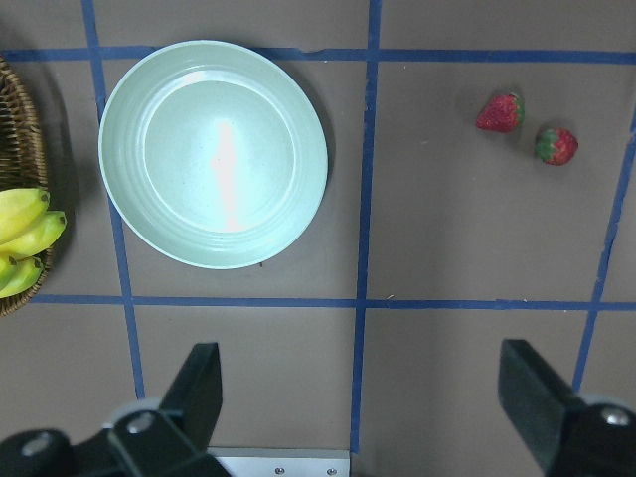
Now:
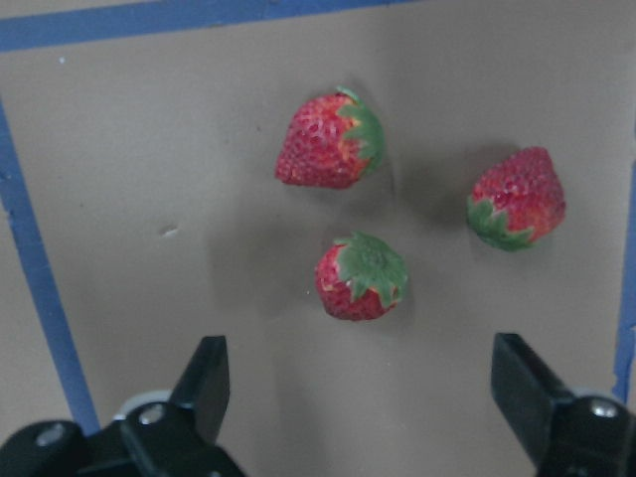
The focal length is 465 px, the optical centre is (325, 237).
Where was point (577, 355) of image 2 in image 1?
[588, 231]
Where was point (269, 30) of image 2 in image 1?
[486, 66]
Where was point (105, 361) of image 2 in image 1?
[382, 194]
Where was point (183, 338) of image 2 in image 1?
[417, 189]
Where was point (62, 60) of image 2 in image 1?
[405, 67]
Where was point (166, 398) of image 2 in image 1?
on the gripper
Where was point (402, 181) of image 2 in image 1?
[525, 135]
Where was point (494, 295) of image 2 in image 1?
[555, 194]
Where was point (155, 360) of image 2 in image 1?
[402, 197]
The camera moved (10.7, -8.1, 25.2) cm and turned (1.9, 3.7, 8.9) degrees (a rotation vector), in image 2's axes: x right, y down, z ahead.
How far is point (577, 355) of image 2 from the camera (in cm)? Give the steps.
Match in image 1: (588, 231)
Lens distortion: small
Corrected for the turn = (588, 231) rotated by (-1.9, -3.7, -8.9) degrees = (547, 209)
Shift in y = 209 - 355 = -146 px
Pixels from centre = 209 - 237 = -28 px
Depth = (focal length * move down - pixels from centre * move ahead) / shift = (465 * (-8.1) - (-28) * 25.2) / (-146) = (-3766.5 - (-705.6)) / (-146) = -3060.9 / (-146) = 21.0 cm
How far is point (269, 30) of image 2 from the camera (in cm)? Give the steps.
Match in image 1: (486, 66)
Lens distortion: small
Corrected for the turn = (486, 66) rotated by (-1.9, -3.7, -8.9) degrees = (425, 66)
Shift in x = 425 - 269 = 156 px
Pixels from centre = 425 - 325 = 100 px
Depth = (focal length * move right - pixels from centre * move ahead) / shift = (465 * 10.7 - 100 * 25.2) / 156 = (4975.5 - 2520) / 156 = 2455.5 / 156 = 15.7 cm
